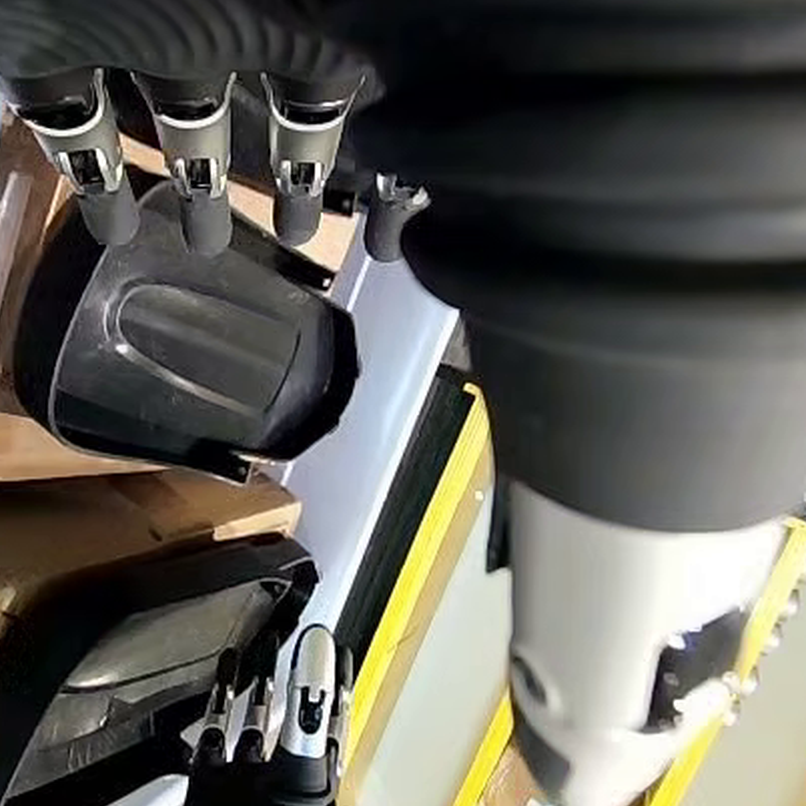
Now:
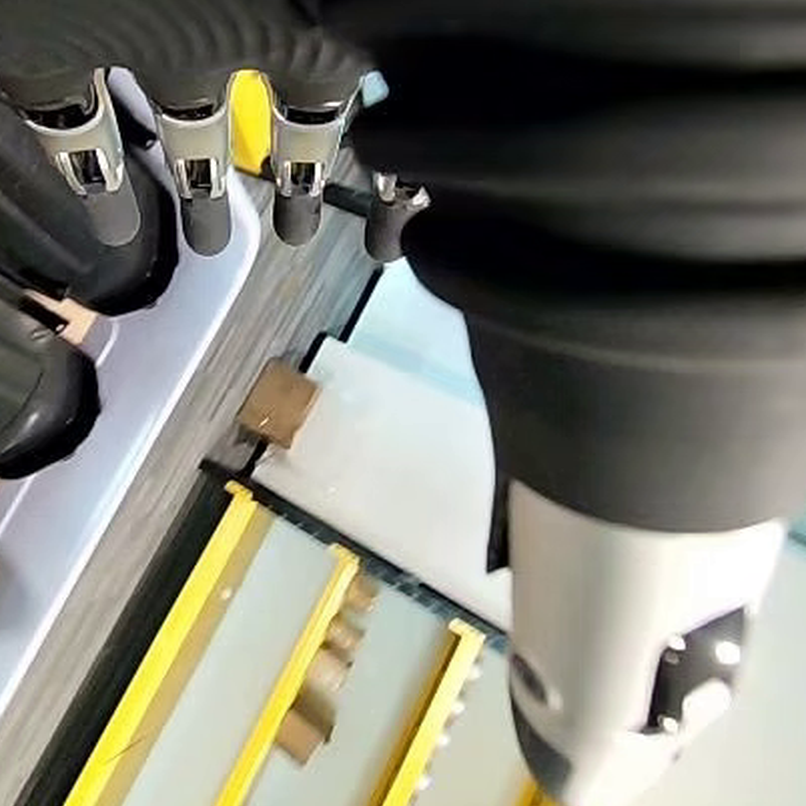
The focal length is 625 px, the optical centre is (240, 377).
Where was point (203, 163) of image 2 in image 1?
on the gripper
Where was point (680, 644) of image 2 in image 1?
on the gripper
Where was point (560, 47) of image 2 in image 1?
on the gripper
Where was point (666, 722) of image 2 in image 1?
on the gripper
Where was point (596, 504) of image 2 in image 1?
on the gripper
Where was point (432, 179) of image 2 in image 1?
on the gripper
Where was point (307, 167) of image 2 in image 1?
on the gripper
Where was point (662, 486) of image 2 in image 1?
on the gripper
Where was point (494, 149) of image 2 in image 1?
on the gripper
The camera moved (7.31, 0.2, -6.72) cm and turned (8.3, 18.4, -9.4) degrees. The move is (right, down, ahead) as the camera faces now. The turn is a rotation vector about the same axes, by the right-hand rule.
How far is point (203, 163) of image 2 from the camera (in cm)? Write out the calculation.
Same point in image 1: it moves with the camera, so can't triangulate
Depth ≈ 16.4 cm
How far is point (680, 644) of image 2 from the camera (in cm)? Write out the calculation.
Same point in image 1: it moves with the camera, so can't triangulate
Depth ≈ 6.2 cm
